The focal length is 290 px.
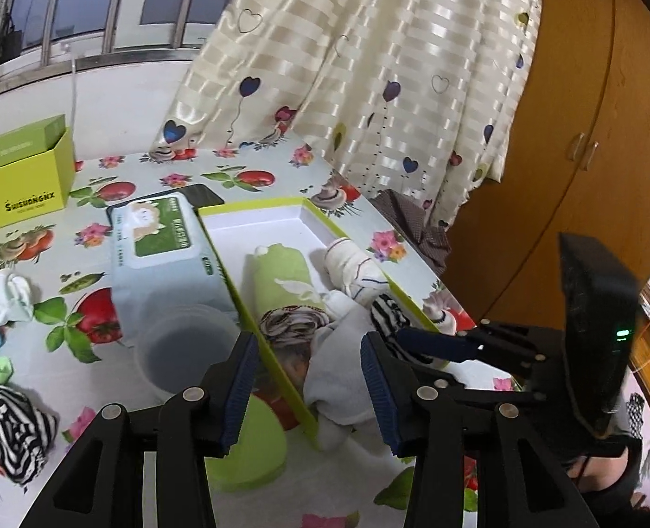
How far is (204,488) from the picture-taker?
45 mm

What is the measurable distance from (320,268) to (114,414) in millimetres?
283

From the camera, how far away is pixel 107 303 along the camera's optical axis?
211 mm

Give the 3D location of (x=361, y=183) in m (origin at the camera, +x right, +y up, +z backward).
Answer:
(0.111, 0.241, -0.833)

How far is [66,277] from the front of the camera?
8.22 inches

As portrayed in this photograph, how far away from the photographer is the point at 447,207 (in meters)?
0.900

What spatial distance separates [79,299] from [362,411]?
27.1cm

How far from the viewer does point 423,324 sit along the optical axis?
26.9 centimetres

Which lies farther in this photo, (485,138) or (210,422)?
(485,138)

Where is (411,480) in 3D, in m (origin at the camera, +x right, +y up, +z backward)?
(0.071, -0.169, -0.168)

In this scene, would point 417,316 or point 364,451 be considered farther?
point 417,316

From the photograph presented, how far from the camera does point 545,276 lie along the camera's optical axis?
730 millimetres

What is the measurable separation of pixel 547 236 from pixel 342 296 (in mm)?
841

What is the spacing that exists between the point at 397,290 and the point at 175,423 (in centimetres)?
25.9

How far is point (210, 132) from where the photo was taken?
0.496 m

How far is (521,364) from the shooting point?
150 millimetres

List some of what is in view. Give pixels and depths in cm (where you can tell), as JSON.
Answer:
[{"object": "fruit-and-flower tablecloth", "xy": [76, 381], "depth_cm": 14.6}, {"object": "translucent plastic cup", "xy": [183, 350], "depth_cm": 15.7}, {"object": "open lime-green carton", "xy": [7, 183]}, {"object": "wooden cupboard", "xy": [587, 117]}, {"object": "cream curtain", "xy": [379, 71], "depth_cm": 50.4}, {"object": "green lid", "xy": [253, 442], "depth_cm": 12.0}]

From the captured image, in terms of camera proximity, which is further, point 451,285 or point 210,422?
point 451,285
